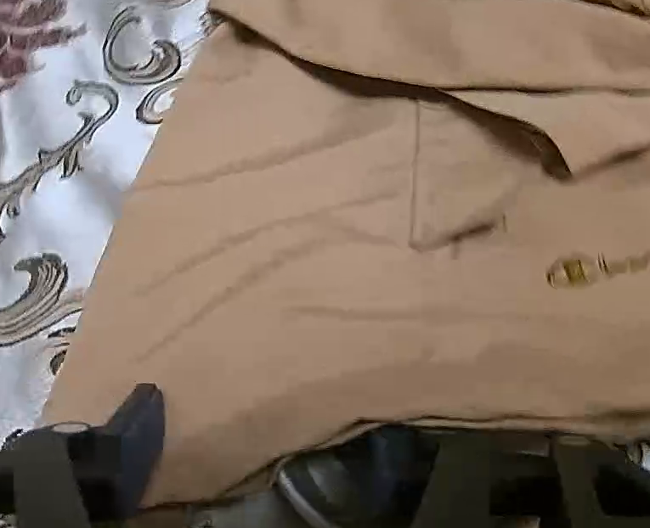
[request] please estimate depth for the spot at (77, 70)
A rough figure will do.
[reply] About 34 centimetres.
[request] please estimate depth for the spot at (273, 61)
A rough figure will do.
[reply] About 28 centimetres.
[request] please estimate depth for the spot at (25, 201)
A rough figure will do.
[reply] About 27 centimetres.
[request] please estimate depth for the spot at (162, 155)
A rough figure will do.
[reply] About 24 centimetres.
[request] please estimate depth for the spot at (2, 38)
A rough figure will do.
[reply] About 35 centimetres.
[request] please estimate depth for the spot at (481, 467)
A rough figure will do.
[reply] About 9 centimetres.
